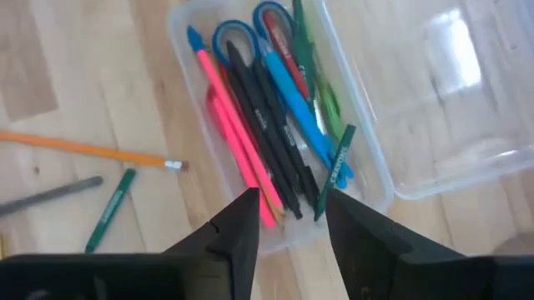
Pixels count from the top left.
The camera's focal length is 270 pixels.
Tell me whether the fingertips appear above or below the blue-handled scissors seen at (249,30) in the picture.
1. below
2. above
1
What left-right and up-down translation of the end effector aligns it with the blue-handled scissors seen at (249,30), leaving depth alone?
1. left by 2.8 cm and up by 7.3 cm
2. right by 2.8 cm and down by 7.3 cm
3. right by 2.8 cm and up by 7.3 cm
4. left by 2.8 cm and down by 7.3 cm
1
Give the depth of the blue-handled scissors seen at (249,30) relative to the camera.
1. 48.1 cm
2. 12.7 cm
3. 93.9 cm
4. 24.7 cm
4
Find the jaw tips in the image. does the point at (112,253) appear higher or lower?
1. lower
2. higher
1
